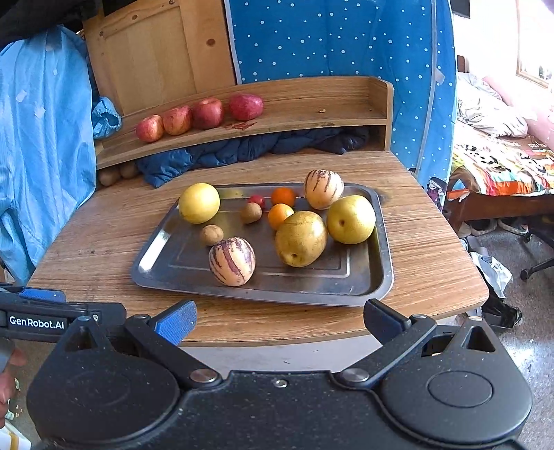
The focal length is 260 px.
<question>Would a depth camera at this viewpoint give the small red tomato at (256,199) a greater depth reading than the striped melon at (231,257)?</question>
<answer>yes</answer>
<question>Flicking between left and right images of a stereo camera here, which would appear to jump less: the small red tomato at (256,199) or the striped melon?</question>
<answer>the small red tomato</answer>
